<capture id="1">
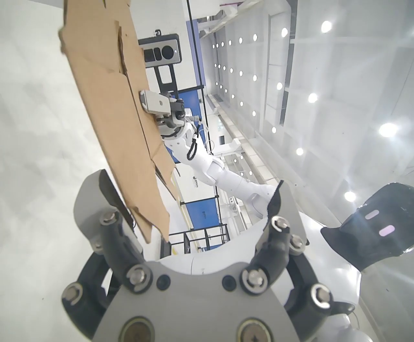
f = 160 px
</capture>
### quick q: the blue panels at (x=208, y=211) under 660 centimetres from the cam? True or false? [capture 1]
true

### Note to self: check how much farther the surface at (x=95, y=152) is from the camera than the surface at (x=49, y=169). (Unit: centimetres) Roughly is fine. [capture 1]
15 centimetres

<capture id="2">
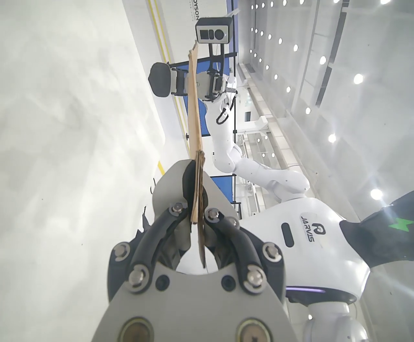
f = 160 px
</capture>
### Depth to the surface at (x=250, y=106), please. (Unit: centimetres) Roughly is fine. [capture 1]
609 centimetres

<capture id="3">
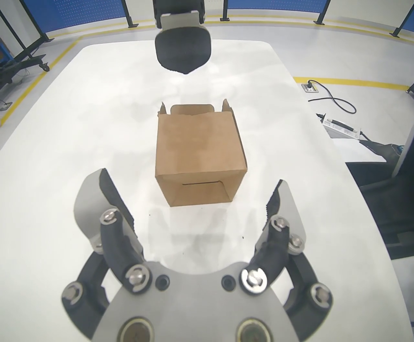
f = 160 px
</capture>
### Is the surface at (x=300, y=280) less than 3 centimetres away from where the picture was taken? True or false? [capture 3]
false

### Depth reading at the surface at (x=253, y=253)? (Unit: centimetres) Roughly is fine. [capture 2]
7 centimetres

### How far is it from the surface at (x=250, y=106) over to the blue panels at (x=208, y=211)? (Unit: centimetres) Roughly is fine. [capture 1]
446 centimetres

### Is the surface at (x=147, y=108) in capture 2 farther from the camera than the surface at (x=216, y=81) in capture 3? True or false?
true

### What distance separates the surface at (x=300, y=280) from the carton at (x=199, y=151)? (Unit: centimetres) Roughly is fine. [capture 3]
10 centimetres

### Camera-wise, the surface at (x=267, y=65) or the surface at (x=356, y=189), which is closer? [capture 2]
the surface at (x=356, y=189)

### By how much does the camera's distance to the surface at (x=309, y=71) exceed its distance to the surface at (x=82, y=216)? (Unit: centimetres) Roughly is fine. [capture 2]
399 centimetres

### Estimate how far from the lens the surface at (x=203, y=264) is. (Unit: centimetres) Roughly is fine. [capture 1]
50 centimetres

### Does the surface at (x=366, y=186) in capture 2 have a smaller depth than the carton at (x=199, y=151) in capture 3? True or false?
false

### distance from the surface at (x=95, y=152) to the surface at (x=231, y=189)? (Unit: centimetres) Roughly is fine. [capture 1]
50 centimetres

